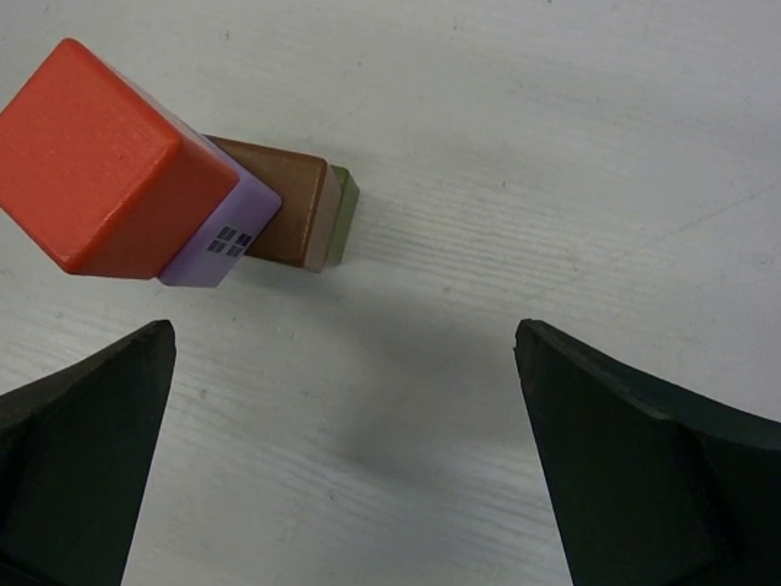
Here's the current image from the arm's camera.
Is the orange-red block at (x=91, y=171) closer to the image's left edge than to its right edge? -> Yes
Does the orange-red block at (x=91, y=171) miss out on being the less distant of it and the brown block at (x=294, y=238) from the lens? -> No
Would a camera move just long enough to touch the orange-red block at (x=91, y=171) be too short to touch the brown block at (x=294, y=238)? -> Yes
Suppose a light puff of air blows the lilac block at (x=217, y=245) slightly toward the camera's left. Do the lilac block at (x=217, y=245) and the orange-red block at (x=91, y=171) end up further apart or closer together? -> Closer together
